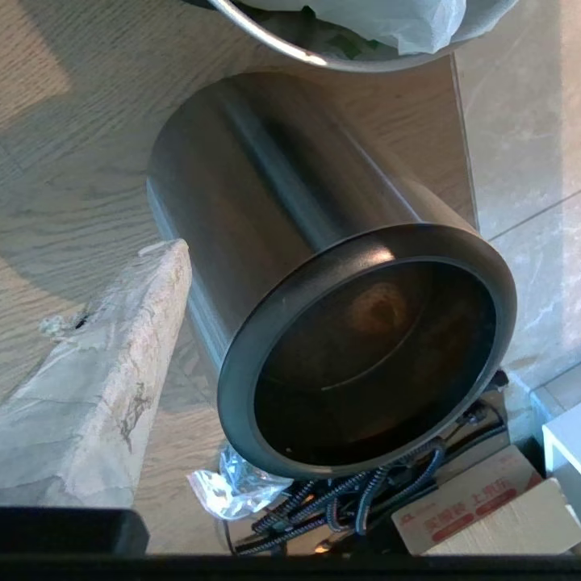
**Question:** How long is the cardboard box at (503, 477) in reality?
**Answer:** 28.7cm.

